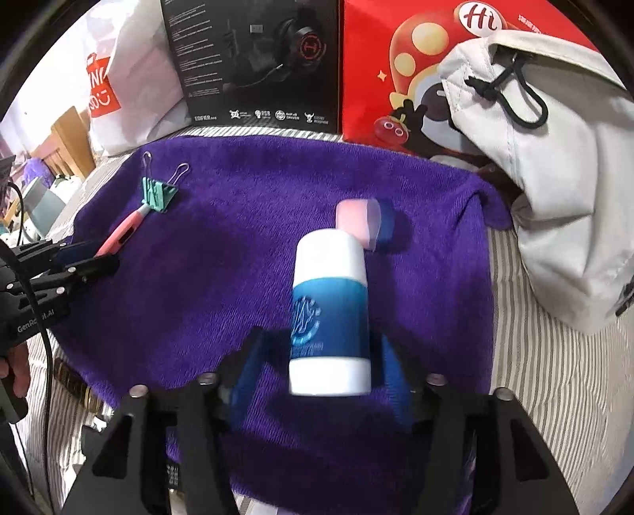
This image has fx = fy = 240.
extra camera distance the spot at (443,302) compared to the spot at (347,296) = 3.0 centimetres.
the spot at (410,267) observed depth = 14.4 centimetres.
viewer distance to the spot at (167,376) = 11.4 centimetres.
less depth (the spot at (241,314) vs the spot at (255,445)) = The spot at (255,445).
